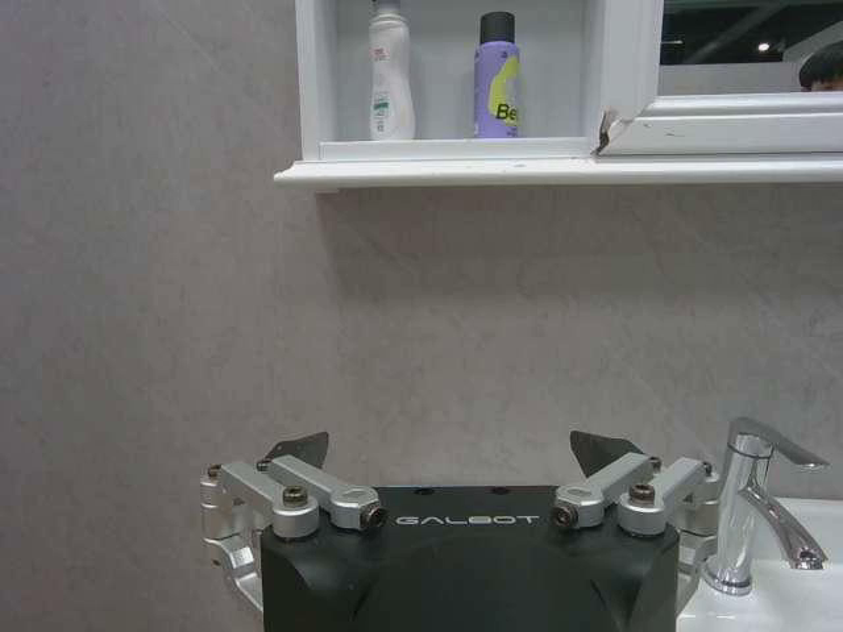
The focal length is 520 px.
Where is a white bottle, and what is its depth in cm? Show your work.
Pixel: (390, 74)
Opposite edges: (370, 70), (408, 70)
Size in the image = 408 − 370 = 38 px
Real size ≈ 3.8 cm
Depth = focal length × real size / size in the image = 520 × 3.8 / 38 = 52.0 cm
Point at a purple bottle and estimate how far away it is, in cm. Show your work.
Pixel: (498, 77)
Opposite edges: (474, 75), (518, 75)
Size in the image = 518 − 474 = 44 px
Real size ≈ 4.2 cm
Depth = focal length × real size / size in the image = 520 × 4.2 / 44 = 49.6 cm
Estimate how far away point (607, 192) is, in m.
0.577
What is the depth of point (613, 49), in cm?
44.8
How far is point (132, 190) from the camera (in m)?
0.631
